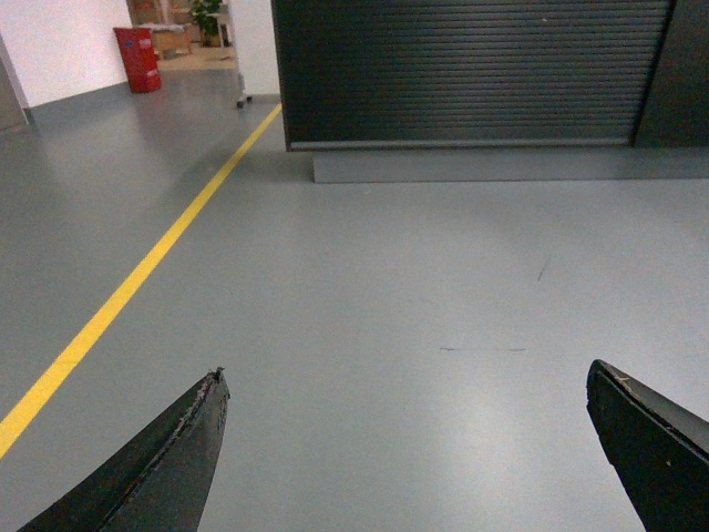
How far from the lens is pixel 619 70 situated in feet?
5.116

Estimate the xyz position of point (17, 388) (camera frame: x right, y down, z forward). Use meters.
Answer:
(-0.684, 0.225, 0.865)

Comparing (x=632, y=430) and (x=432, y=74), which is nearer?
(x=632, y=430)

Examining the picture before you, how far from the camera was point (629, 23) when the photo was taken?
1.490 meters

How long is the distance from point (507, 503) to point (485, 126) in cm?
135.2

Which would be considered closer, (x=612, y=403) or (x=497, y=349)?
(x=612, y=403)

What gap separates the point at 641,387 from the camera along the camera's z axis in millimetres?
86

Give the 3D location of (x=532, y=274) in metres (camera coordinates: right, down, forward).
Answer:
(0.461, -0.001, 1.229)

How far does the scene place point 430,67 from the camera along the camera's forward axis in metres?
1.556

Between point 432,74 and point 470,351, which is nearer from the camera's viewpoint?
point 470,351

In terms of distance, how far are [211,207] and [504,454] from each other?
4.279ft

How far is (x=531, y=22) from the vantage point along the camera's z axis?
1.487 meters

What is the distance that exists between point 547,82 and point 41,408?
1.742 meters

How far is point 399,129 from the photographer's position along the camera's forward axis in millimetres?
1660

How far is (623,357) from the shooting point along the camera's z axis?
938 mm

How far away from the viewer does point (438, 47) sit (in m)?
1.523

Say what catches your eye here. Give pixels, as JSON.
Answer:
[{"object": "white wall", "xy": [61, 45]}, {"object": "red bin", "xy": [139, 58]}]

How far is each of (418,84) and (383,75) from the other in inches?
4.98
